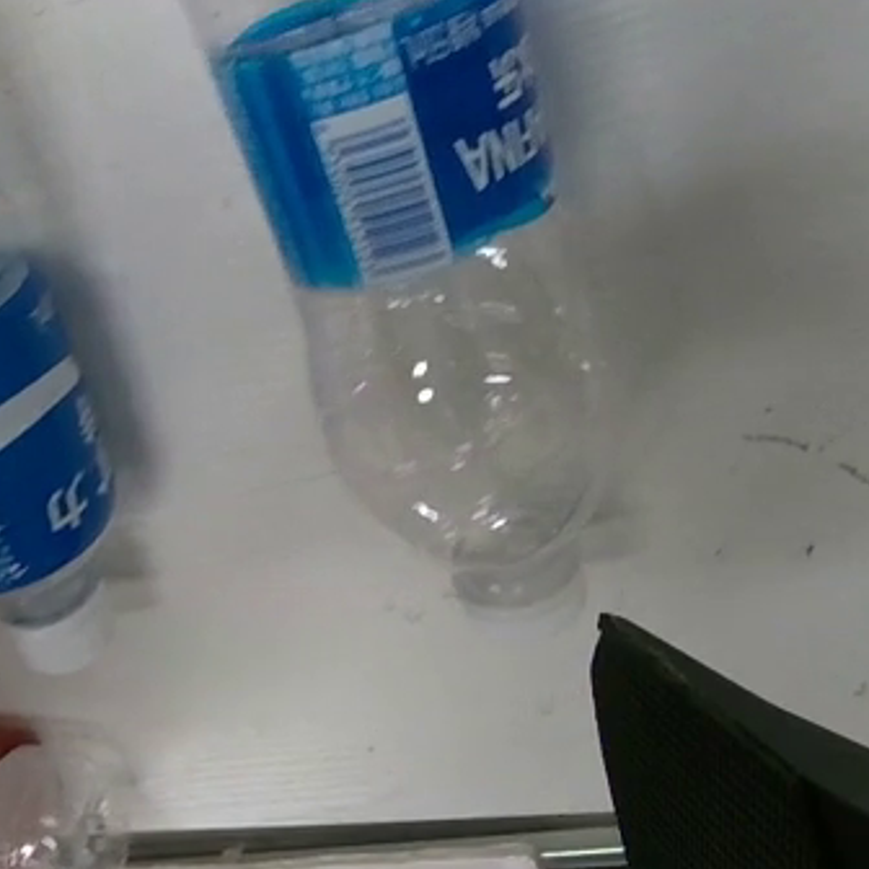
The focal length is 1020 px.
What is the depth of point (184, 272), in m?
0.259
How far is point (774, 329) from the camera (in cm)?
23.7
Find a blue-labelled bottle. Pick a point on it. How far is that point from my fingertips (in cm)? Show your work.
Where the fingertips would meet: at (288, 633), depth ≈ 14.9 cm
Blue-labelled bottle: at (358, 14), depth ≈ 17.0 cm
Forward = object depth - fingertip depth = 17.0 - 14.9 = 2.1 cm
Right of the fingertips ≈ 1.1 cm
Down from the fingertips ≈ -10.2 cm
Total distance = √(forward² + right² + down²) = √(2.1² + 1.1² + (-10.2)²) = 10.5 cm
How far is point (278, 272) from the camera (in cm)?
25.4
